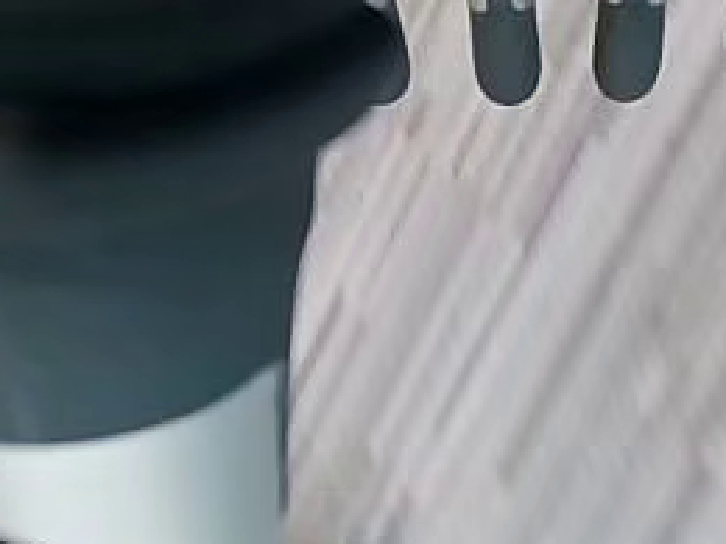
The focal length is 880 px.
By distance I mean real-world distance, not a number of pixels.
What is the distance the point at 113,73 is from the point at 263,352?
2.3cm

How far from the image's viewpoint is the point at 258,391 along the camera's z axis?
0.07m

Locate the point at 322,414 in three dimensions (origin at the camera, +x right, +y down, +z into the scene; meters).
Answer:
(-0.049, 0.178, 1.118)

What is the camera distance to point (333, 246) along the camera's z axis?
3.816ft

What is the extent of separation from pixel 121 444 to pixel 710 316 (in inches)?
30.47

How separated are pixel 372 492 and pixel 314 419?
0.457 ft

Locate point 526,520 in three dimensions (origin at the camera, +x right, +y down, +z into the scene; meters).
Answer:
(0.163, 0.248, 0.870)

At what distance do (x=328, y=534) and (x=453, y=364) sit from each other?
0.27m

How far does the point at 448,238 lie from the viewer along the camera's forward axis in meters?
1.02

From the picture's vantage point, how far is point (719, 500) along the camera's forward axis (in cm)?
72.8

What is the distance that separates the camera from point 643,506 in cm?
78.1

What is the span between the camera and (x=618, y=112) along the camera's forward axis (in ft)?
2.88

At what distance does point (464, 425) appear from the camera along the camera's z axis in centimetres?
94.8

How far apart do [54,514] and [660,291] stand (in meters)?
0.80

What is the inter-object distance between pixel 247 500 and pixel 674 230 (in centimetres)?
79.7

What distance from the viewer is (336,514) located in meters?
1.06

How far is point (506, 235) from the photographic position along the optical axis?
95.6cm

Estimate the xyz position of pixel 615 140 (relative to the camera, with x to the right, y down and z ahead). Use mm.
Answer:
(257, -134, 873)
